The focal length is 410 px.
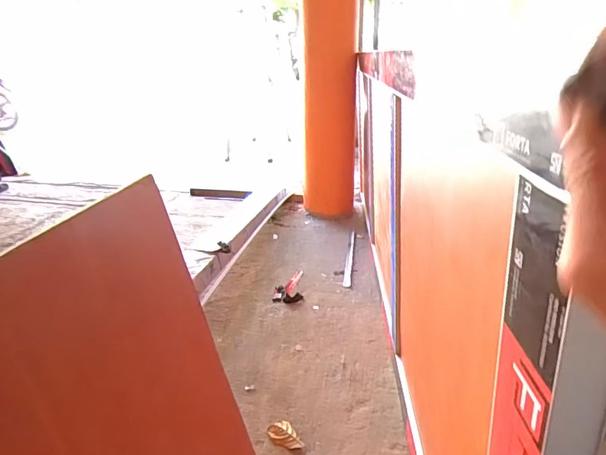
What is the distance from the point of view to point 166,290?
1.572 ft

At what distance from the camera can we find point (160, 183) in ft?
9.038

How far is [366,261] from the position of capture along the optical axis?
1607 millimetres

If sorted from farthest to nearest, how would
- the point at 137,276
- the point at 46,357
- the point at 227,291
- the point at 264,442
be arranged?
the point at 227,291 > the point at 264,442 > the point at 137,276 > the point at 46,357

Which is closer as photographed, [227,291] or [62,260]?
[62,260]

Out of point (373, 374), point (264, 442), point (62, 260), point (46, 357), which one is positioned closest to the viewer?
point (46, 357)

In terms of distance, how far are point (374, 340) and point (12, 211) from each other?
182.6 centimetres

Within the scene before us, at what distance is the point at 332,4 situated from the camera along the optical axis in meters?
1.666

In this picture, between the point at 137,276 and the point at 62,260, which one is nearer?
the point at 62,260

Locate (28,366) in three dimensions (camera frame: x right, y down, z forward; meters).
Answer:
(-0.198, 0.100, 0.289)

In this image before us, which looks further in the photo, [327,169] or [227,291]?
[327,169]

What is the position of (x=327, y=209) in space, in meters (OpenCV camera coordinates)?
(0.118, -0.090, 2.031)

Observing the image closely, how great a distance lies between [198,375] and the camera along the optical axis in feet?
1.681

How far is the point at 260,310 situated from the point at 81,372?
0.995 meters

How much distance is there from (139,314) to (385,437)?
2.304ft

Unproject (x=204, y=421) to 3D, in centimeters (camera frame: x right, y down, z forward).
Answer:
(-12.1, 23.8, 50.0)

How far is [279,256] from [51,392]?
134.9 centimetres

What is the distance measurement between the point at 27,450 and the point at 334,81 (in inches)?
68.90

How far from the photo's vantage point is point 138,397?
0.413m

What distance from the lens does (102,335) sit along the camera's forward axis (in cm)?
37.6

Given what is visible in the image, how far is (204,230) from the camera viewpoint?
1.831 meters

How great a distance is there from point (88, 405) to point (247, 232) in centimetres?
127.4

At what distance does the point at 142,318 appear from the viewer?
43.5 centimetres
